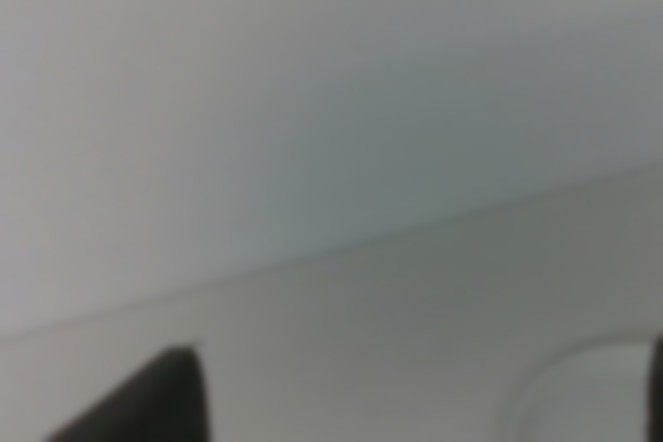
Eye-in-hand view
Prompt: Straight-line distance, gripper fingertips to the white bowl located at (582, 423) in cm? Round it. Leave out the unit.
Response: 42

